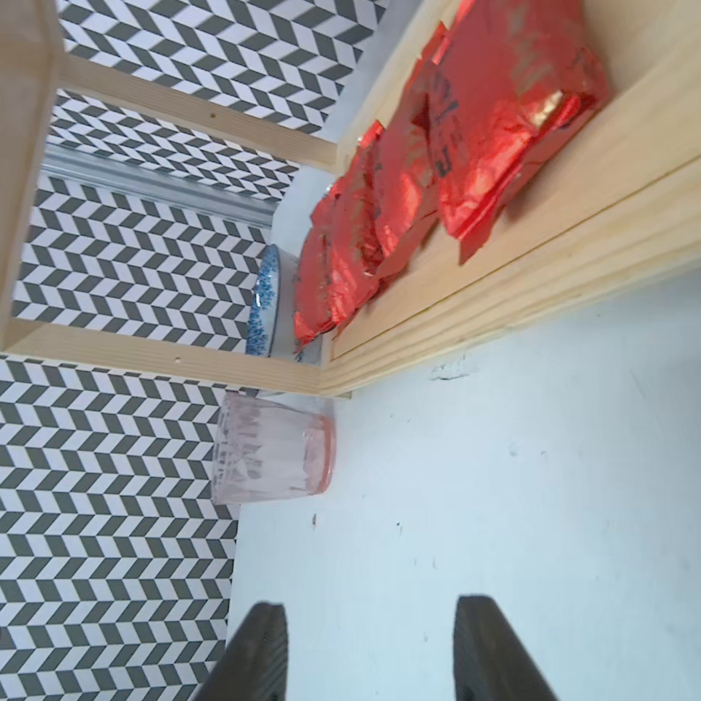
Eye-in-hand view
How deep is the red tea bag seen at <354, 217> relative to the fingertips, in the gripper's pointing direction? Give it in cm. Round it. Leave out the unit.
17
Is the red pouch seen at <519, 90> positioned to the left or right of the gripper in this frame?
right
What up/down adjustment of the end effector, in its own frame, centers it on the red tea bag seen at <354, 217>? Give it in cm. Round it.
up by 3
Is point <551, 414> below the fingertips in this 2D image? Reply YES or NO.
NO
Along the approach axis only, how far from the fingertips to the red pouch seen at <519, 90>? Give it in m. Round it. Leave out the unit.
0.08
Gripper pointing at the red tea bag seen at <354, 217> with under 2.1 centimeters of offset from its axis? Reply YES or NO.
NO
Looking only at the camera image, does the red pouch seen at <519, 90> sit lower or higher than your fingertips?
higher
